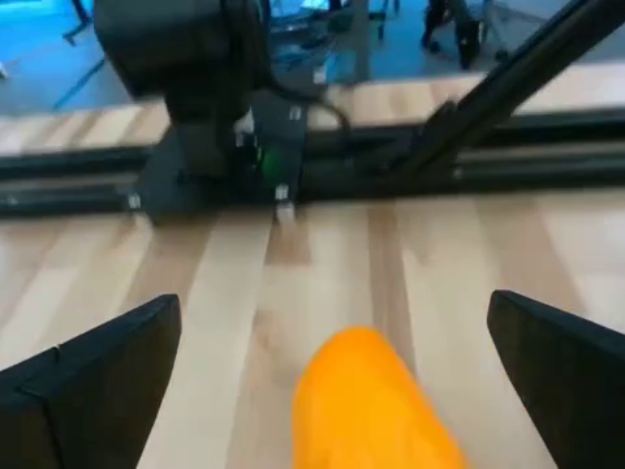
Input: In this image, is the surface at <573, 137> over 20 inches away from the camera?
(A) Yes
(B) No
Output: (B) No
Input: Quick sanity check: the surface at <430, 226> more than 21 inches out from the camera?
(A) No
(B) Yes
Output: (A) No
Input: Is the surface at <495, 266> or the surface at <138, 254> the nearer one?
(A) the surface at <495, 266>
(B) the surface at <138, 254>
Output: (A) the surface at <495, 266>
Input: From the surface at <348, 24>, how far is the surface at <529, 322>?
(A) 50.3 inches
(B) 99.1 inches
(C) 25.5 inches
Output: (B) 99.1 inches
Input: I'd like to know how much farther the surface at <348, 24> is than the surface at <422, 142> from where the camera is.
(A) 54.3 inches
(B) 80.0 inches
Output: (B) 80.0 inches
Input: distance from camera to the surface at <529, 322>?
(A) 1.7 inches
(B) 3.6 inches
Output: (B) 3.6 inches
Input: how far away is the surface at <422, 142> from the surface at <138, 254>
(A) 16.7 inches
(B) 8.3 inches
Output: (B) 8.3 inches
